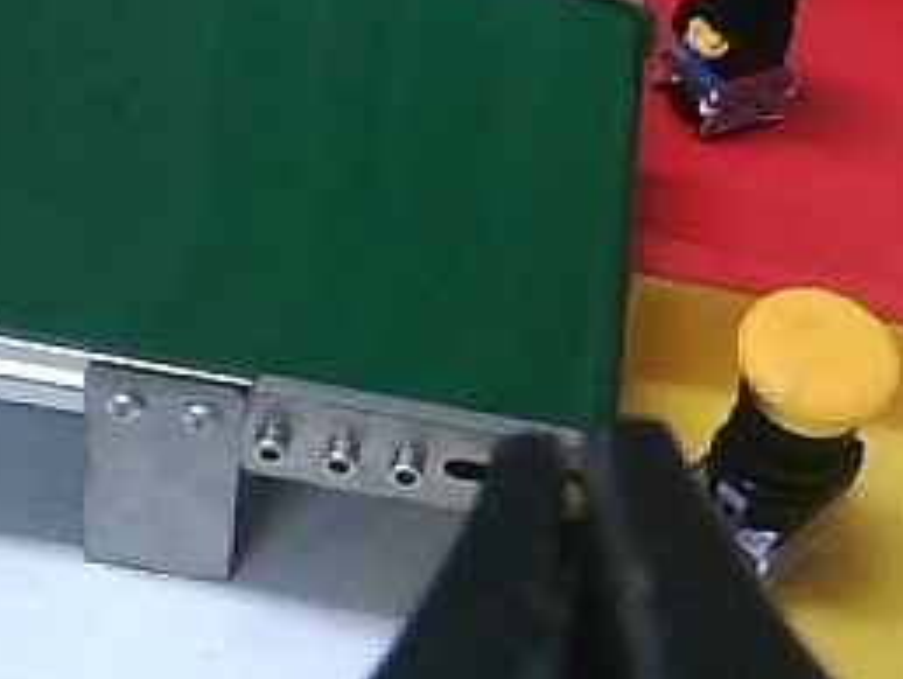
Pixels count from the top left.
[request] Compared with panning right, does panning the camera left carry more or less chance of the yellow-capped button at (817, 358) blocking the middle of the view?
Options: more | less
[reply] less
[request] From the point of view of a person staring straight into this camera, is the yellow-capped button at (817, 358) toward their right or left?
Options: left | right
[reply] left
